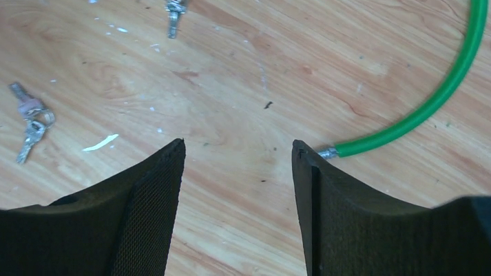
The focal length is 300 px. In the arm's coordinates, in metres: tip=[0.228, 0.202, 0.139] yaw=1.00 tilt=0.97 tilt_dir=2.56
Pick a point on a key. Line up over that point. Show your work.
Key: pixel (35, 126)
Going straight down, the gripper lands at: (242, 144)
Offset right in the picture ≈ -0.189 m
Offset up in the picture ≈ 0.015 m
Picture right, in the arm's axes = (cos(yaw), sin(yaw)) = (cos(1.00), sin(1.00)) = (0.540, 0.841)
Picture up, in the arm's axes = (-sin(yaw), cos(yaw)) = (-0.841, 0.540)
Move = offset right × picture right + offset up × picture up = -0.189 × (0.540, 0.841) + 0.015 × (-0.841, 0.540) = (-0.115, -0.151) m
Target = tip + move = (0.228, 0.202) + (-0.115, -0.151) = (0.113, 0.051) m
Distance to move = √((-0.115)² + (-0.151)²) = 0.190 m
Lined up before the move (within 0.02 m)? 0.190 ≥ 0.02, so no
